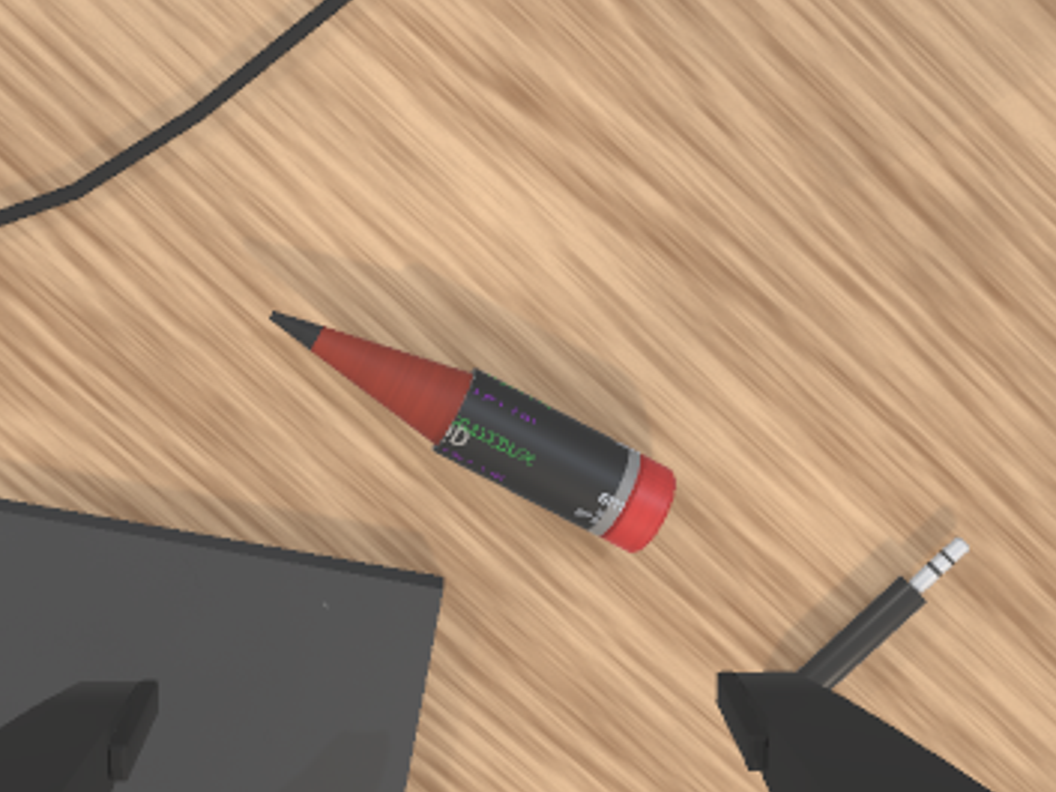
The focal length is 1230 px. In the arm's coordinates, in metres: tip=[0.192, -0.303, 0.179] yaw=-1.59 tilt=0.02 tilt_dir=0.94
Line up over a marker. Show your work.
Marker: at (507, 437)
Spot straight below the gripper: (443, 463)
Gap right in the picture ~ 0.012 m
Gap up in the picture ~ 0.010 m
Picture right, in the arm's axes = (cos(yaw), sin(yaw)) = (cos(-1.59), sin(-1.59)) = (-0.019, -1.000)
Picture up, in the arm's axes = (-sin(yaw), cos(yaw)) = (1.000, -0.019)
Move = gap right * picture right + gap up * picture up = 0.012 * (-0.019, -1.000) + 0.010 * (1.000, -0.019) = (0.010, -0.012) m
New position = tip + move = (0.192, -0.303) + (0.010, -0.012) = (0.202, -0.315) m
Length of the move = sqrt(0.010**2 + (-0.012)**2) = 0.016 m
Already lined up (within 0.02 m)? 0.016 < 0.02, so yes
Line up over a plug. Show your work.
Plug: at (878, 620)
Spot straight below the gripper: (443, 463)
Gap right in the picture ~ 0.088 m
Gap up in the picture ~ -0.031 m
Picture right, in the arm's axes = (cos(yaw), sin(yaw)) = (cos(-1.59), sin(-1.59)) = (-0.019, -1.000)
Picture up, in the arm's axes = (-sin(yaw), cos(yaw)) = (1.000, -0.019)
Move = gap right * picture right + gap up * picture up = 0.088 * (-0.019, -1.000) + (-0.031) * (1.000, -0.019) = (-0.033, -0.087) m
New position = tip + move = (0.192, -0.303) + (-0.033, -0.087) = (0.159, -0.390) m
Length of the move = sqrt((-0.033)**2 + (-0.087)**2) = 0.093 m
Already lined up (within 0.02 m)? 0.093 >= 0.02, so no
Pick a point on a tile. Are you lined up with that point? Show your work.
Tile: at (234, 739)
Spot straight below the gripper: (443, 463)
Gap right in the picture ~ -0.044 m
Gap up in the picture ~ -0.057 m
Picture right, in the arm's axes = (cos(yaw), sin(yaw)) = (cos(-1.59), sin(-1.59)) = (-0.019, -1.000)
Picture up, in the arm's axes = (-sin(yaw), cos(yaw)) = (1.000, -0.019)
Move = gap right * picture right + gap up * picture up = -0.044 * (-0.019, -1.000) + (-0.057) * (1.000, -0.019) = (-0.056, 0.045) m
New position = tip + move = (0.192, -0.303) + (-0.056, 0.045) = (0.136, -0.258) m
Length of the move = sqrt((-0.056)**2 + 0.045**2) = 0.072 m
Lined up (within 0.02 m)? 0.072 >= 0.02, so no
